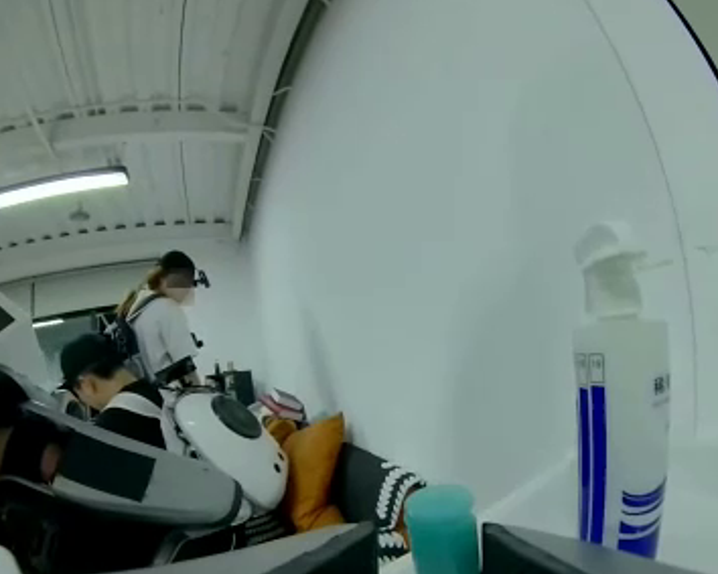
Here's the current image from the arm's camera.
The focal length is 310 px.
How far is the point at (487, 147) to the point at (534, 556) (centimetres)? Reply in plain English.
I get 55.7 cm.

How far is the point at (532, 197) to the point at (575, 222) (centimetres)? Reply in plain English.
I get 8.0 cm.

How far is the point at (406, 362) to the point at (311, 268) (centimetres)? Reply in plain English.
I get 84.0 cm.

